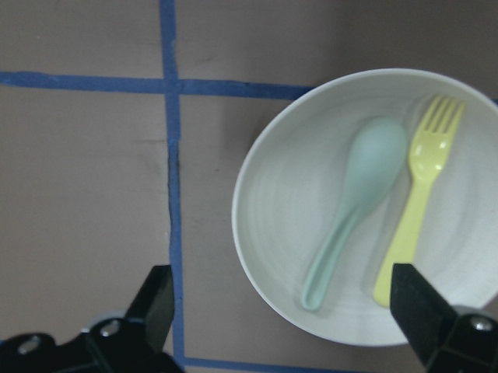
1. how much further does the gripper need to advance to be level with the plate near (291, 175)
Roughly 10.9 cm.
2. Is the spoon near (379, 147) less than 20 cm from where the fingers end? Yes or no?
Yes.
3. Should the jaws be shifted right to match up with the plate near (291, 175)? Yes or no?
Yes.
